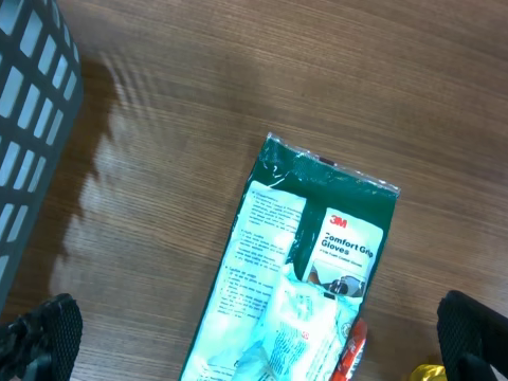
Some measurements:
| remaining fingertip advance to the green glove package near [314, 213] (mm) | 193 |
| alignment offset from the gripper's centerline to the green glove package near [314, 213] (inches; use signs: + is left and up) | (-2, -3) |
